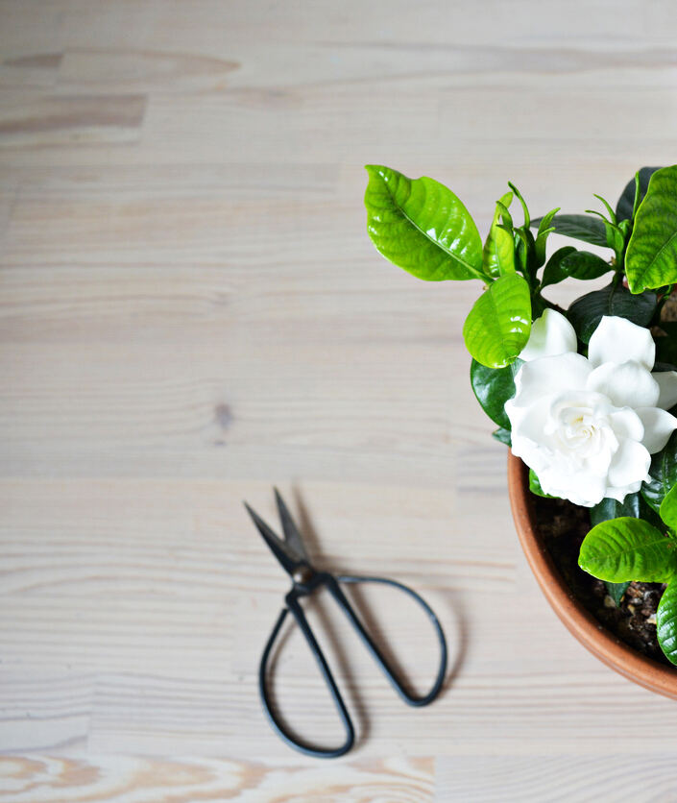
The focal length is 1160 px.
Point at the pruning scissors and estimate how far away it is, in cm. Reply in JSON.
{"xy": [293, 605], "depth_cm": 84.2}
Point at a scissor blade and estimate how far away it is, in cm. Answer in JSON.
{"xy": [290, 527], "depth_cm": 86.9}
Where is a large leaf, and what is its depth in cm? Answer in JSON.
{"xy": [422, 227], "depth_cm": 58.0}
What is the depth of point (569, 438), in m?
0.55
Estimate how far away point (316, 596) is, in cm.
87.0
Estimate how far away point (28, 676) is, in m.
0.87
